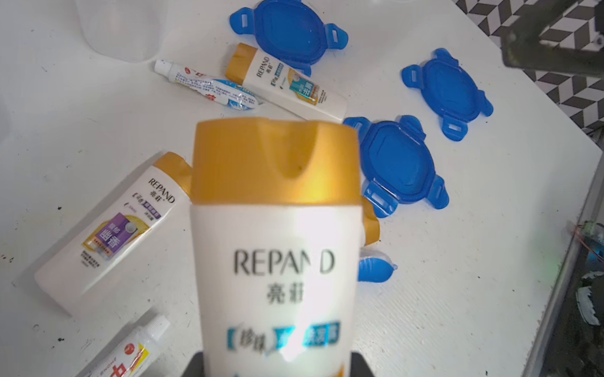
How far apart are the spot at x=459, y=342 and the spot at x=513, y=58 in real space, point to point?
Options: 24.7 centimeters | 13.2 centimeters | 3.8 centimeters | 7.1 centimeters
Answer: 24.7 centimeters
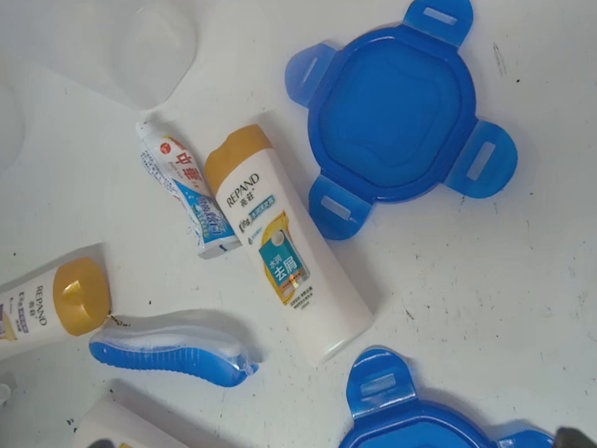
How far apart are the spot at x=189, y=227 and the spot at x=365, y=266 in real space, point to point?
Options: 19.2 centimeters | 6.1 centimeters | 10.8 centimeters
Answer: 10.8 centimeters
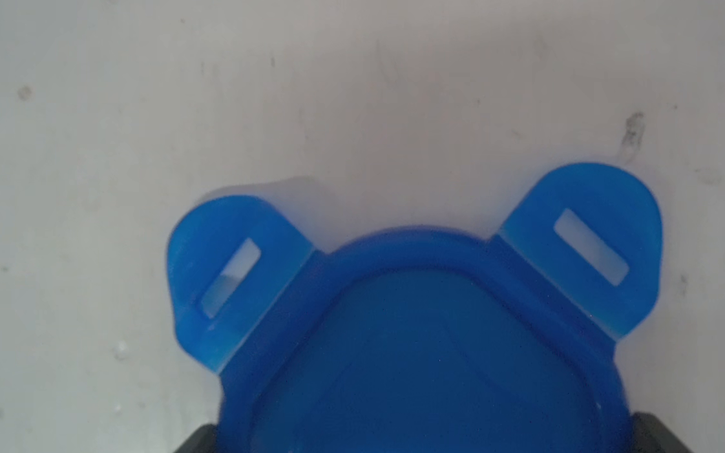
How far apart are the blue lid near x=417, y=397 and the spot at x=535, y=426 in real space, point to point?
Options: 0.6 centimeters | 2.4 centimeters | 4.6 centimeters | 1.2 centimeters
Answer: 2.4 centimeters
